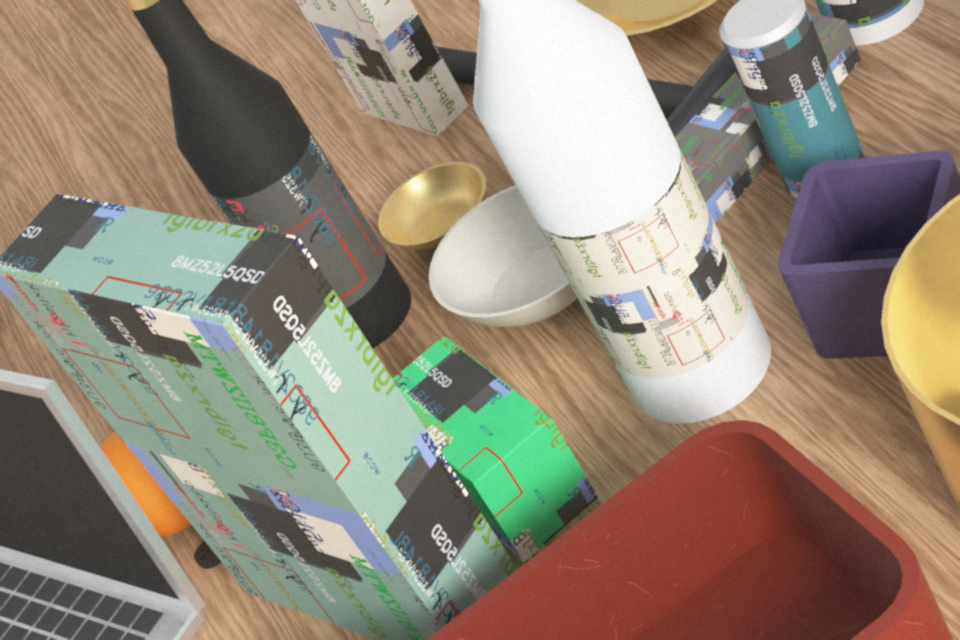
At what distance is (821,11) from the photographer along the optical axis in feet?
4.338

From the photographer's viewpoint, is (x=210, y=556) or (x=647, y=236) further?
(x=210, y=556)

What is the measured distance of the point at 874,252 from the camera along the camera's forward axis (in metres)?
1.167

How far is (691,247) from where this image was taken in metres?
1.065

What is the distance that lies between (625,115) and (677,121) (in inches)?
11.86

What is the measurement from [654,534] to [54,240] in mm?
345

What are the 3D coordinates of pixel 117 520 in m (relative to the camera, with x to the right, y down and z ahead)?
(-0.213, 0.118, 1.151)

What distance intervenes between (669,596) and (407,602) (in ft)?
0.456

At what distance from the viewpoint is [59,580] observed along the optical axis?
125.9 cm

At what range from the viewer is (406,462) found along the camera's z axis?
1002mm

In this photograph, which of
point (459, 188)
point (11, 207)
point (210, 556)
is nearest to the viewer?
point (210, 556)

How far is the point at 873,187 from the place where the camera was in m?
1.131

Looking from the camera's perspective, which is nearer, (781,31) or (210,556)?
(781,31)

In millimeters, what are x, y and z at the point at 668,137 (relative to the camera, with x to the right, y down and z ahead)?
(100, -97, 1043)

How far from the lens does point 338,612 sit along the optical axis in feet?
3.679

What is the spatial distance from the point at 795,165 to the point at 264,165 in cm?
32.7

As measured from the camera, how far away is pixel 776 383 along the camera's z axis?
1130 millimetres

